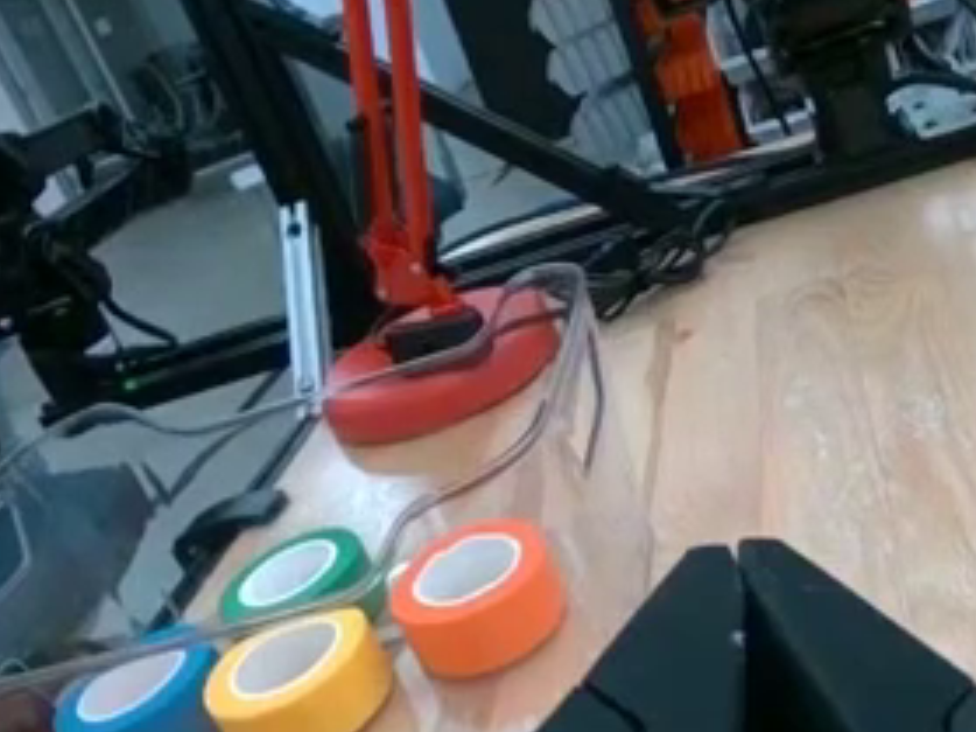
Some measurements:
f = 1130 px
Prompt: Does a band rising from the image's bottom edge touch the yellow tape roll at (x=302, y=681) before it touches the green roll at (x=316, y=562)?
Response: yes

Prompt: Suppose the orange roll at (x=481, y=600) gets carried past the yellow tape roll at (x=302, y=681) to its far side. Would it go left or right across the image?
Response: left

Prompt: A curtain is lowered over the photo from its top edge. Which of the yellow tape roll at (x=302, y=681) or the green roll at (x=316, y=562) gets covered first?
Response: the green roll

